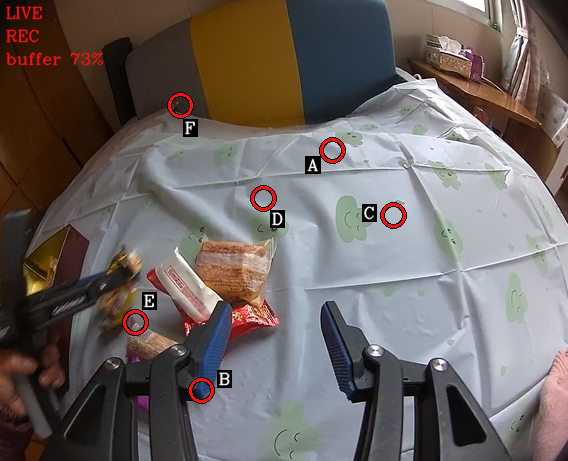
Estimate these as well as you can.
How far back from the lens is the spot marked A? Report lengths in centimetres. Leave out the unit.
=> 33.3
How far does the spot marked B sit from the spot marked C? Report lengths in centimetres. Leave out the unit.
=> 25.2
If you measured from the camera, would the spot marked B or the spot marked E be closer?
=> spot marked B
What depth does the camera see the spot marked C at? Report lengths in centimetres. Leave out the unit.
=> 24.5
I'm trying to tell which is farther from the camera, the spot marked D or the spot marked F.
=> spot marked F
